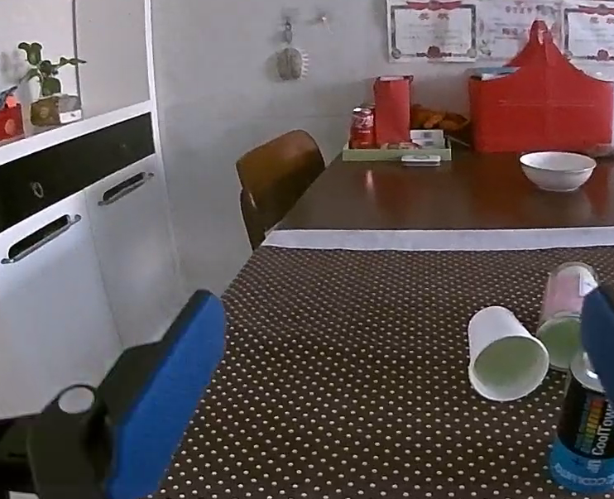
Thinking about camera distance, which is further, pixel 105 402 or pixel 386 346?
pixel 386 346

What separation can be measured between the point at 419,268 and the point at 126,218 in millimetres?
1165

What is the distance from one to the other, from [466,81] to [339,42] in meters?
0.42

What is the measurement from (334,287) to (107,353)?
3.636 ft

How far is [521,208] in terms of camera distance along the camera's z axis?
914mm

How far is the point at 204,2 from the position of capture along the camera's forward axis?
154.7 cm

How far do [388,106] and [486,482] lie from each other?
3.957ft

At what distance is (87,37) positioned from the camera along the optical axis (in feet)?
5.46

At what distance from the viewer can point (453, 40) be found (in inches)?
55.75

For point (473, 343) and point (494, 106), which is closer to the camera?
point (473, 343)

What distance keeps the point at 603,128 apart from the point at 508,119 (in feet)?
0.94

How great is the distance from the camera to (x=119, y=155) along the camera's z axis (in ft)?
5.10

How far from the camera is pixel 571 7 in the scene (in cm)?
128.2

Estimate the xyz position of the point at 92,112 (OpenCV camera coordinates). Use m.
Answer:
(-0.803, -0.461, 1.705)

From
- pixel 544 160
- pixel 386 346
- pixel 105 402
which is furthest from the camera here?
pixel 544 160

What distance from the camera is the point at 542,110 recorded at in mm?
1248

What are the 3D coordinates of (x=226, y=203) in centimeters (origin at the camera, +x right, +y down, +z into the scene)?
(-29.0, -15.9, 181.1)

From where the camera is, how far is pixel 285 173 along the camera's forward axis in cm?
125.6

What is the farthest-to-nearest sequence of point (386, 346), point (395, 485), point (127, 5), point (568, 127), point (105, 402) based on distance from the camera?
1. point (127, 5)
2. point (568, 127)
3. point (386, 346)
4. point (395, 485)
5. point (105, 402)

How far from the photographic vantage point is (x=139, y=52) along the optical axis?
1.64 meters

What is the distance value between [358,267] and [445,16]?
1032mm

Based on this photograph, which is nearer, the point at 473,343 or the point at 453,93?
the point at 473,343

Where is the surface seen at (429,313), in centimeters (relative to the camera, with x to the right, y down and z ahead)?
(14.9, 8.1, 61.4)
